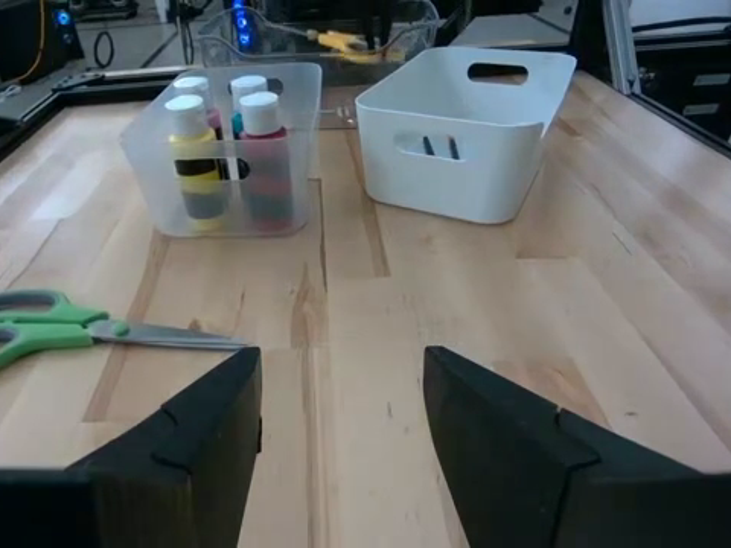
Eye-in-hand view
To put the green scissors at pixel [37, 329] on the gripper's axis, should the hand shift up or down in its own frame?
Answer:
down
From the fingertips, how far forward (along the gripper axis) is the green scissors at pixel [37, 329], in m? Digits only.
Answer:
0.179
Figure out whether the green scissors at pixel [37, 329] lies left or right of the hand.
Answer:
left
